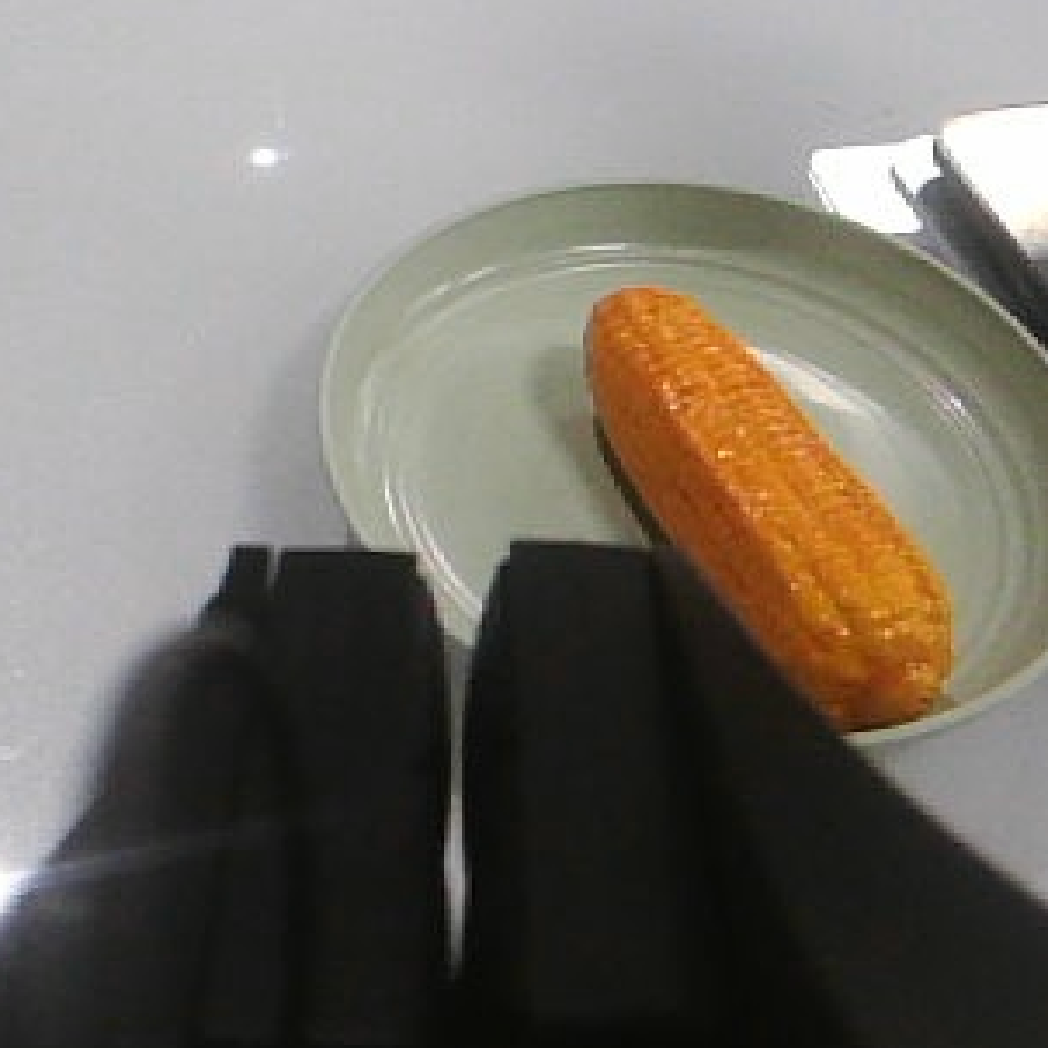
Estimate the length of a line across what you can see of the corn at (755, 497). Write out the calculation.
True span ≈ 12.9 cm
Edge pixels: (593, 312), (933, 701)
Span in the image = √((933 − 593)² + (701 − 312)²) = 517 px
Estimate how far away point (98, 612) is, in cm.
39.7
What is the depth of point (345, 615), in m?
0.10
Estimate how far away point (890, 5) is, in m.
0.65
